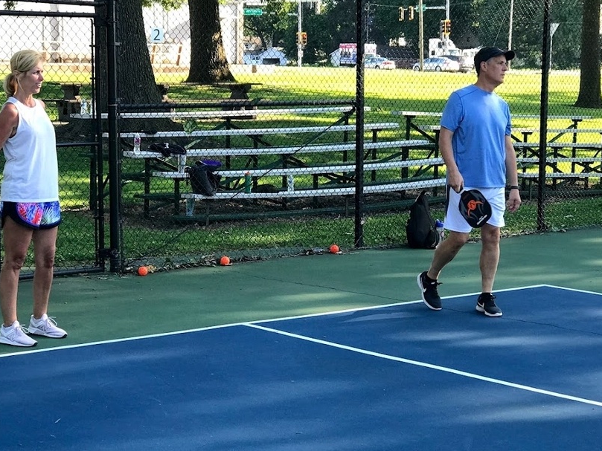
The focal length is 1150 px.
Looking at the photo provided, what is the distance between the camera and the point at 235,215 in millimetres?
13941

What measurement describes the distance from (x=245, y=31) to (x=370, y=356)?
59264 millimetres

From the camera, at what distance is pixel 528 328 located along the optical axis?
8629mm

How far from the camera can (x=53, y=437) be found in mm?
5922

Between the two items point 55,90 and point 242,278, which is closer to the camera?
point 242,278

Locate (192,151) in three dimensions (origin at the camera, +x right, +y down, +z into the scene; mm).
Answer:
(-1295, -887, 13731)

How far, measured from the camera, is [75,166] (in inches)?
741

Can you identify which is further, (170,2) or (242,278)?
(170,2)

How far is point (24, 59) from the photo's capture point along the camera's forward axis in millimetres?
7564

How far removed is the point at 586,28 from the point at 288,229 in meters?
19.8

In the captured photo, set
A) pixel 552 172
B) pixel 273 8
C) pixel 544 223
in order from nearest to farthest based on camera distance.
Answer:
pixel 544 223
pixel 552 172
pixel 273 8

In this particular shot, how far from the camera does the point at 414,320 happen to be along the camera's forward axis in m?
8.90

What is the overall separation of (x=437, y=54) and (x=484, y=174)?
12359mm

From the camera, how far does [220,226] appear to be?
45.6 ft

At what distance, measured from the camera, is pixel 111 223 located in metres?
10.6

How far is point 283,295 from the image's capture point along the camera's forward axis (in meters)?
9.88

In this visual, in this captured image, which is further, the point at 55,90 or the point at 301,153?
the point at 55,90

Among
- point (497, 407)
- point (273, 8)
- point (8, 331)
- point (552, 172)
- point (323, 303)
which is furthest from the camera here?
point (273, 8)

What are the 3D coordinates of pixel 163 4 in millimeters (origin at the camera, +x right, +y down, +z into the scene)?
(-4767, -7657, 40005)

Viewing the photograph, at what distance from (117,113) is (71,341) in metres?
3.04

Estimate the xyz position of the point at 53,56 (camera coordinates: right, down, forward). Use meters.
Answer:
(-6.74, -4.60, 31.47)

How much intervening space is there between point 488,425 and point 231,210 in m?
9.09

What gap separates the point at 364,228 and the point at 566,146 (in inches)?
214
